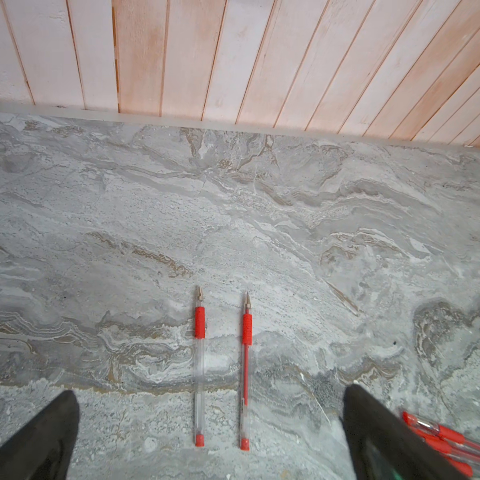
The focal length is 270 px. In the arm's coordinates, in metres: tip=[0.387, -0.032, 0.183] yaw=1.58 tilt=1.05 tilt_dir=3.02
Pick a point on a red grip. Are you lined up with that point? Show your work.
Red grip: at (200, 309)
Where the gripper would land, going straight down: (169, 417)
Error right in the image ≈ 0.023 m
Error up in the image ≈ 0.089 m
Image right, in the arm's axes = (cos(yaw), sin(yaw)) = (cos(1.58), sin(1.58)) = (-0.009, 1.000)
Image up, in the arm's axes = (-sin(yaw), cos(yaw)) = (-1.000, -0.009)
Move = error right * image right + error up * image up = 0.023 * (-0.009, 1.000) + 0.089 * (-1.000, -0.009) = (-0.089, 0.022) m
Goal = tip + move = (0.387, -0.032) + (-0.089, 0.022) = (0.298, -0.010) m
Distance to move = sqrt((-0.089)^2 + 0.022^2) = 0.092 m
Lined up (within 0.02 m)? 0.092 >= 0.02, so no
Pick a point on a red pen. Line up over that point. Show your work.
Red pen: at (456, 437)
Where the gripper would land, going straight down: (169, 417)
Error right in the image ≈ 0.296 m
Error up in the image ≈ -0.016 m
Image right, in the arm's axes = (cos(yaw), sin(yaw)) = (cos(1.58), sin(1.58)) = (-0.009, 1.000)
Image up, in the arm's axes = (-sin(yaw), cos(yaw)) = (-1.000, -0.009)
Move = error right * image right + error up * image up = 0.296 * (-0.009, 1.000) + (-0.016) * (-1.000, -0.009) = (0.013, 0.296) m
Goal = tip + move = (0.387, -0.032) + (0.013, 0.296) = (0.400, 0.264) m
Distance to move = sqrt(0.013^2 + 0.296^2) = 0.296 m
Lined up before moving (within 0.02 m)? 0.296 >= 0.02, so no
